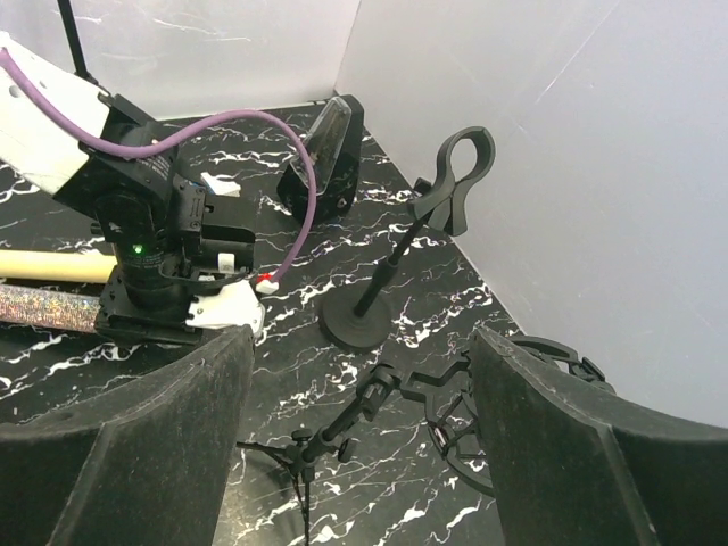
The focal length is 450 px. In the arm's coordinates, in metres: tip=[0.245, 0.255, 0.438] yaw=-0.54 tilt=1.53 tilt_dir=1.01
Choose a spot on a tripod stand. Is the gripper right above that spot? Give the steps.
Tripod stand: pixel (342, 422)
Spot straight below the gripper: (232, 529)
Gap right in the image ≈ 0.055 m
Gap up in the image ≈ 0.049 m
Image right, in the arm's axes = (cos(yaw), sin(yaw)) = (cos(-0.54), sin(-0.54)) = (0.858, -0.514)
Image up, in the arm's axes = (-sin(yaw), cos(yaw)) = (0.514, 0.858)
Move = gap right × image right + gap up × image up = 0.055 × (0.858, -0.514) + 0.049 × (0.514, 0.858) = (0.072, 0.014) m
New position = tip + move = (0.245, 0.255) + (0.072, 0.014) = (0.317, 0.269) m
Distance to move = √(0.072² + 0.014²) = 0.073 m
Lined up (within 0.02 m)? 0.073 ≥ 0.02, so no
